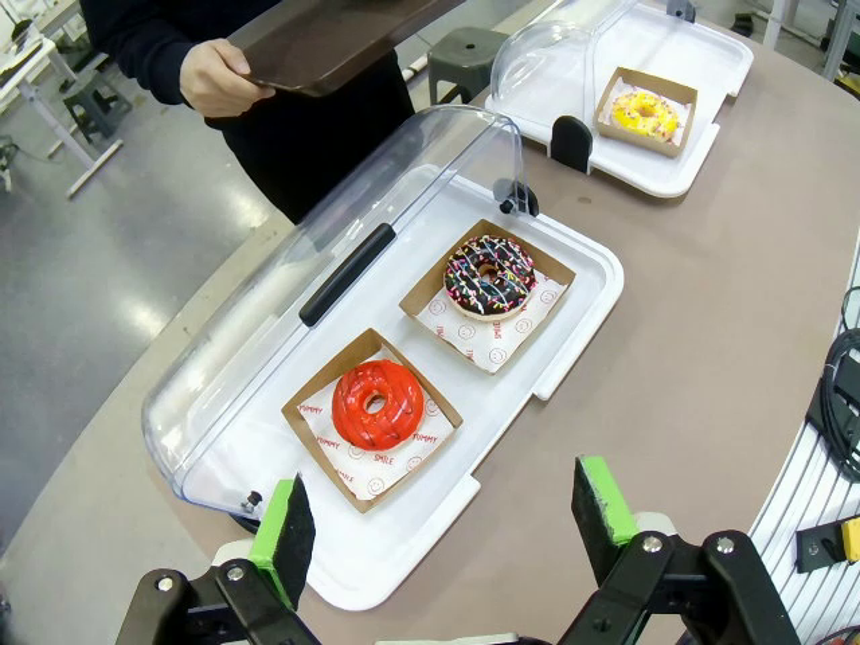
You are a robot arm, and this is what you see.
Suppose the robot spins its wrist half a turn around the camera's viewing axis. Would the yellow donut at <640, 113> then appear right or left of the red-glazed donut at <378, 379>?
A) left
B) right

A

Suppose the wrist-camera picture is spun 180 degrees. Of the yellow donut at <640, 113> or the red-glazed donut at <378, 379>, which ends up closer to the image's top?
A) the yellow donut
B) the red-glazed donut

B

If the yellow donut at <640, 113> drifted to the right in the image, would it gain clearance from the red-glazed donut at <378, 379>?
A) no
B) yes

B

